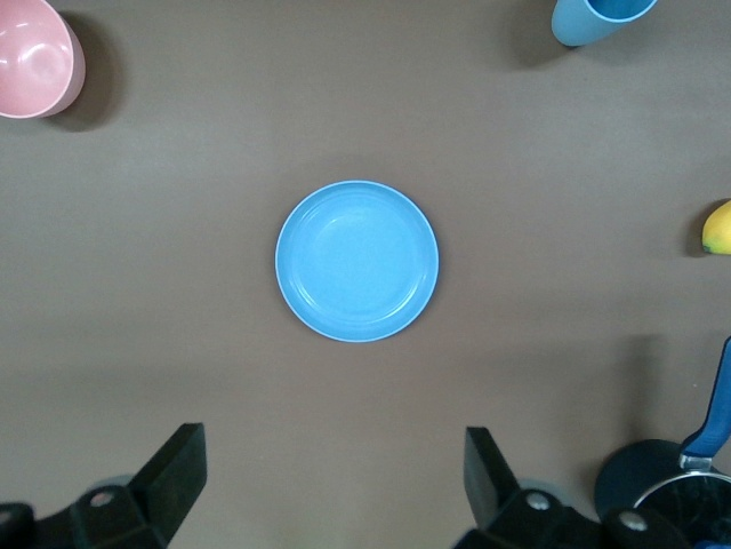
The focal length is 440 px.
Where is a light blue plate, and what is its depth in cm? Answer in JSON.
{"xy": [356, 246], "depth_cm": 55.4}
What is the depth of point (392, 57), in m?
0.522
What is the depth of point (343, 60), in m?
0.524
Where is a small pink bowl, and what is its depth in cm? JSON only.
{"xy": [41, 56], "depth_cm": 52.1}
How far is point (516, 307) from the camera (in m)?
0.569
